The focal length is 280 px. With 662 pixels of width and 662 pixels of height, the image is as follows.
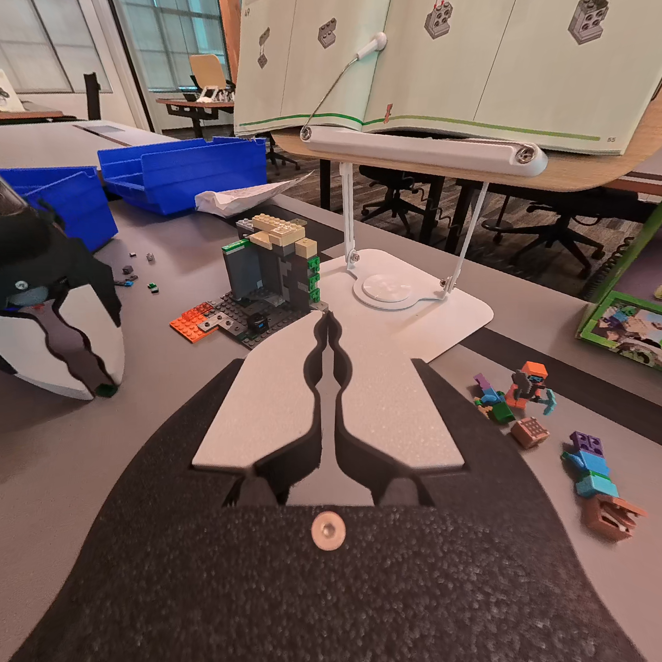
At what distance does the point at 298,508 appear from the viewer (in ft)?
0.173

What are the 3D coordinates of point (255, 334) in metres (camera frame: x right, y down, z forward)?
(-0.082, 0.004, 0.304)

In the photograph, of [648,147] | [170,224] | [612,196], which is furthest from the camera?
[612,196]

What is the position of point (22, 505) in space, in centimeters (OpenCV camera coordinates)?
(-20.0, 11.3, 18.1)

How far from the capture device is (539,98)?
19.6 centimetres

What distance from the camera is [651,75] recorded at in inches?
6.88

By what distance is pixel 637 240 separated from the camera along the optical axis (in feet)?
0.931

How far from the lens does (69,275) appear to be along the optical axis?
0.675 feet

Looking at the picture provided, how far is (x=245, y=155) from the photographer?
61.9cm

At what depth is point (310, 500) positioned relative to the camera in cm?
18.6

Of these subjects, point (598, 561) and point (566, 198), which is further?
point (566, 198)

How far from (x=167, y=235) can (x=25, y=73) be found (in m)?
7.766

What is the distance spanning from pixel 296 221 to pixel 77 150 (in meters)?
1.003

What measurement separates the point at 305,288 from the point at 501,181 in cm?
19.9

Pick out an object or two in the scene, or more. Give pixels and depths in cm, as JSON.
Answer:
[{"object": "Lego build", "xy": [272, 275], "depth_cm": 34.1}]

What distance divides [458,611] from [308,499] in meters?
0.166

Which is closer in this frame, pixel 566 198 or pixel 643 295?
pixel 643 295

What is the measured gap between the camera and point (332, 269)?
1.357 ft
